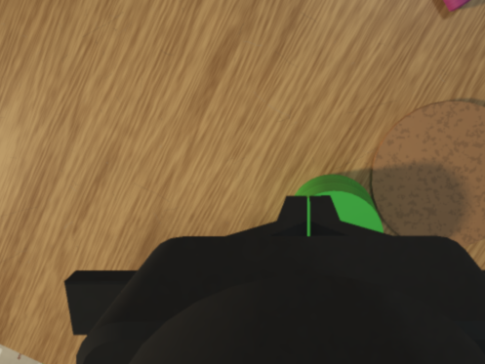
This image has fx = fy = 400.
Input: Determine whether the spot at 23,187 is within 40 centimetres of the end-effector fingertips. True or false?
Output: True
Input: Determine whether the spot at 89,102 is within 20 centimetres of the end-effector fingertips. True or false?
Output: True
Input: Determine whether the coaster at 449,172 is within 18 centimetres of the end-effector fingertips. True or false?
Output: True
